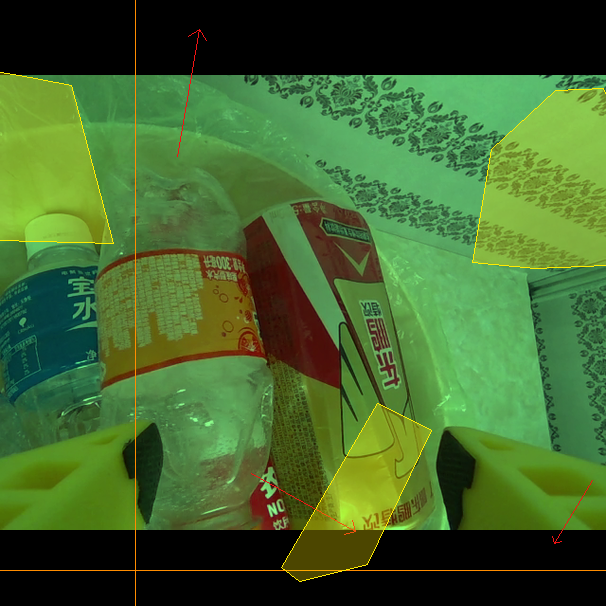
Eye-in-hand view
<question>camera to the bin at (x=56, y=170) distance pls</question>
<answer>6.6 inches.</answer>
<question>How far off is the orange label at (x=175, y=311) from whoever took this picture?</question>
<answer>4.9 inches.</answer>
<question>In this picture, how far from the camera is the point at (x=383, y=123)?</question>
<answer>15.9 inches.</answer>
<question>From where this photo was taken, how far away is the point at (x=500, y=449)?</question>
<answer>3.0 inches.</answer>
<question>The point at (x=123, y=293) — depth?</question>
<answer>5.0 inches.</answer>
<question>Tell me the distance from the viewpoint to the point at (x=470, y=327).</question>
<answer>26.0 inches.</answer>
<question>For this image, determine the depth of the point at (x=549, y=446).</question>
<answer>26.7 inches.</answer>
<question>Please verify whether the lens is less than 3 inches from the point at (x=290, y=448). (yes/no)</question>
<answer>No.</answer>
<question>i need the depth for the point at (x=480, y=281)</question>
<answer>27.7 inches.</answer>
